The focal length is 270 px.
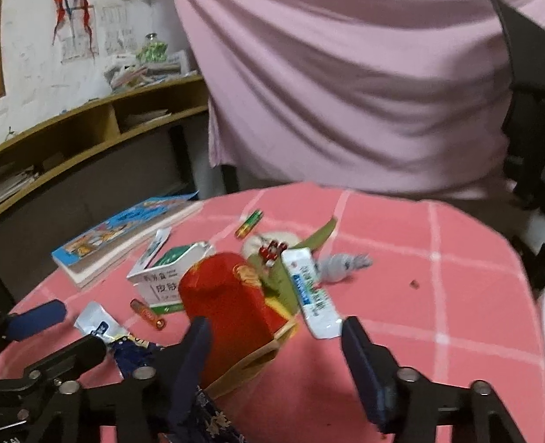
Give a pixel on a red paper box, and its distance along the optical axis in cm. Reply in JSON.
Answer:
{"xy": [231, 304], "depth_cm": 12.8}

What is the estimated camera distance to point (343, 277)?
0.649 feet

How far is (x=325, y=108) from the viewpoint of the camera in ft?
2.913

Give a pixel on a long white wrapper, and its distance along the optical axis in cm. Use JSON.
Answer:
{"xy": [310, 295], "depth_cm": 18.4}

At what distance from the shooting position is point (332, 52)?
768 mm

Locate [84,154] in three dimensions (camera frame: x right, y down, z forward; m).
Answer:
(-0.520, -0.202, 0.604)

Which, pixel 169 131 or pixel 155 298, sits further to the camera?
pixel 169 131

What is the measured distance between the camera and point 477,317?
14.9 centimetres

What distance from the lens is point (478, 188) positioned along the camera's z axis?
2.534 feet

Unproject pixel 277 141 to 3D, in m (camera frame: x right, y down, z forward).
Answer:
(0.021, -0.307, 1.003)

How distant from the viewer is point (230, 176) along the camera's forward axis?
4.193 ft

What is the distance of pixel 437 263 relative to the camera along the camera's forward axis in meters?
0.208

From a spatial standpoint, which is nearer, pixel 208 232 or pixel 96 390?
pixel 96 390

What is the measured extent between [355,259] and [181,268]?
0.398 feet

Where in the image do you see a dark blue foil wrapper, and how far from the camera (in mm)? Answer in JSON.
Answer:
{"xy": [214, 440], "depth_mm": 86}

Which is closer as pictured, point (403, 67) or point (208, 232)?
point (208, 232)

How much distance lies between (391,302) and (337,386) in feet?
0.262

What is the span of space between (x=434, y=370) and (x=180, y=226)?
30.2 centimetres

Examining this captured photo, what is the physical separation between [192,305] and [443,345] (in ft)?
0.531

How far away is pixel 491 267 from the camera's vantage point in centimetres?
19.1
